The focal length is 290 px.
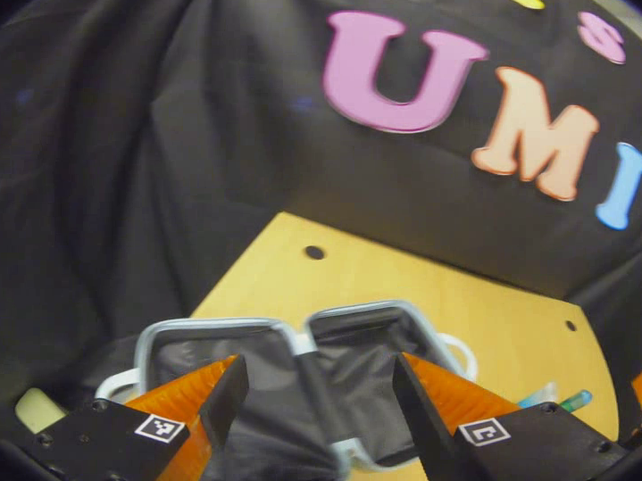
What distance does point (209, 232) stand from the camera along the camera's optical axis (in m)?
0.888

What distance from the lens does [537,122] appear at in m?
0.449

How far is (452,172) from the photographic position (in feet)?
1.972

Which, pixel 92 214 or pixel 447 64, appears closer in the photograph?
pixel 447 64

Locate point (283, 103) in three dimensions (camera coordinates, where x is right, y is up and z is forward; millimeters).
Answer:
(-89, 363, 596)

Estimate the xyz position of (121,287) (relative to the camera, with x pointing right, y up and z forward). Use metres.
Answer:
(-0.653, -0.174, 0.761)

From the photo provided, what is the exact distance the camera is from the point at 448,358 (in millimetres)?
399

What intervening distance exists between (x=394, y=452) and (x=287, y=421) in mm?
163

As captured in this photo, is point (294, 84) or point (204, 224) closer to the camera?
point (294, 84)

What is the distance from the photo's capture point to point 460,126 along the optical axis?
1.707ft

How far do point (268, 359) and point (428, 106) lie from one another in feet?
1.998

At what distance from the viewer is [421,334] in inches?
18.44

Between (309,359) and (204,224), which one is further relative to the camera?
(204,224)

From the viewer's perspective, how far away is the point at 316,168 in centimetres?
69.2

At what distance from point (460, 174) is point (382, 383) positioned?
0.532 meters

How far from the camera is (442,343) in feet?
1.418

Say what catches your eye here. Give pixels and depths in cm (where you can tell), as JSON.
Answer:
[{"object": "light-blue suitcase", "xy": [289, 335], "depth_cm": 39.3}, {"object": "wooden table", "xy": [379, 273], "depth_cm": 68.9}, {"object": "tubes", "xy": [548, 396]}, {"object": "pale green bin", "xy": [37, 408]}]

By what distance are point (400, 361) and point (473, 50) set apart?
63.2cm
